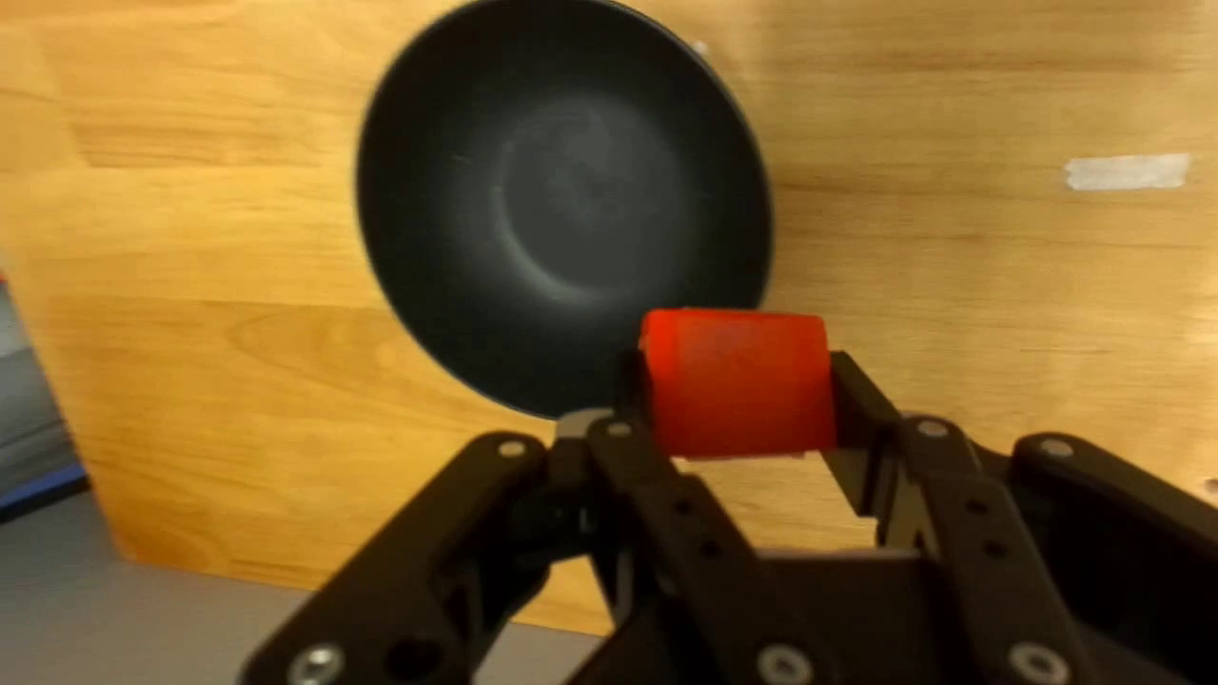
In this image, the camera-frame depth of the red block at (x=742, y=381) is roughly 152 millimetres.
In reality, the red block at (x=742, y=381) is 42 millimetres wide.
